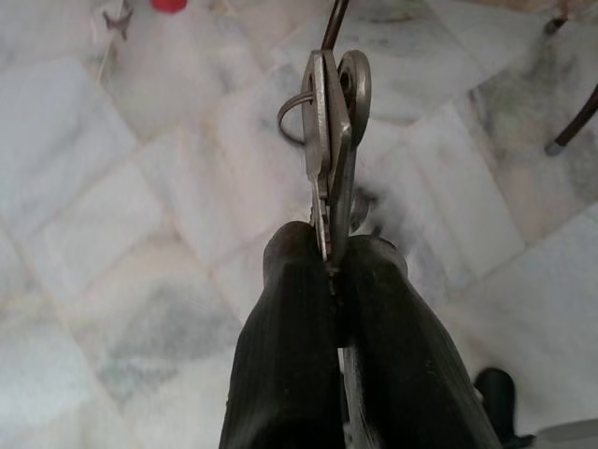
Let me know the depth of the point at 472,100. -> 78.8 centimeters
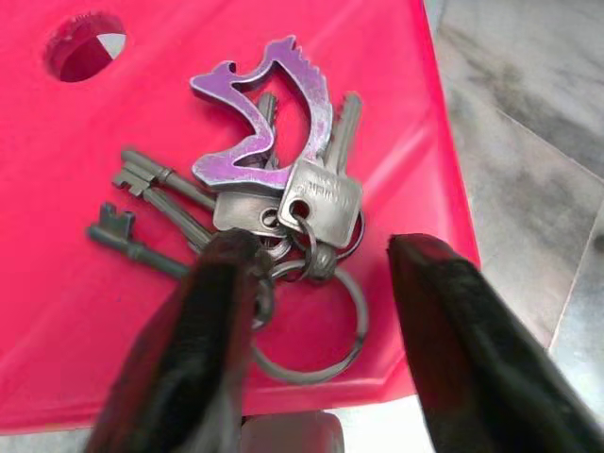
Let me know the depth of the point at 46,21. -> 13.7 centimeters
